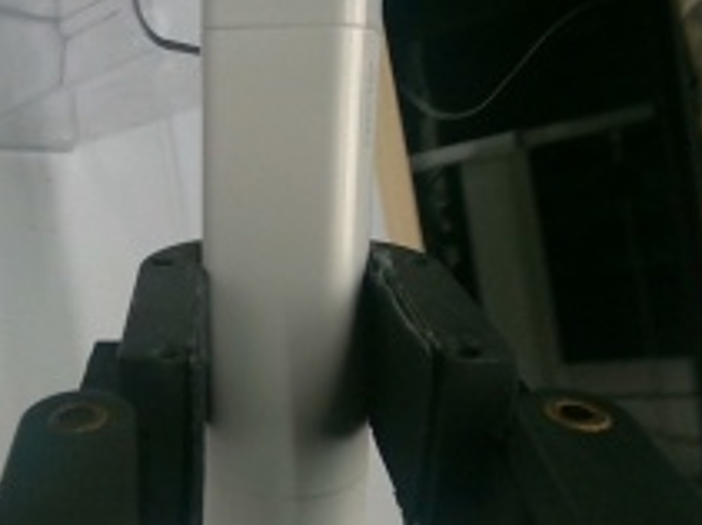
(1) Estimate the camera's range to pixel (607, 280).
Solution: It's 1.826 metres away.
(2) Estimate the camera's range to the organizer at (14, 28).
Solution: It's 0.149 metres away.
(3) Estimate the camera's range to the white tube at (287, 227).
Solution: It's 0.078 metres away.
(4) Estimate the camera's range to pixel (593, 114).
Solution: It's 1.733 metres away.
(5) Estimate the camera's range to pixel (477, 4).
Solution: It's 1.838 metres away.
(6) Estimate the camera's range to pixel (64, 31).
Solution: It's 0.141 metres away.
